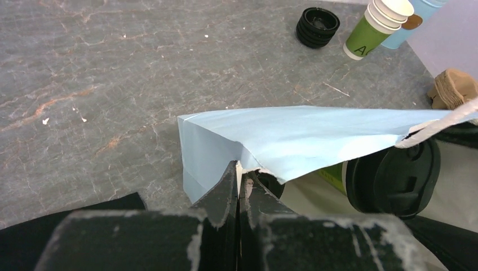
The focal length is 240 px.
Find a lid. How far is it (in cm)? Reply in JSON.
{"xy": [392, 176], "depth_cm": 18.9}
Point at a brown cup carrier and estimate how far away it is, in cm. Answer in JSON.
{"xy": [454, 90], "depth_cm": 55.8}
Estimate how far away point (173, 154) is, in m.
0.38
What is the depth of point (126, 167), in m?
0.35
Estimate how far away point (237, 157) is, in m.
0.14
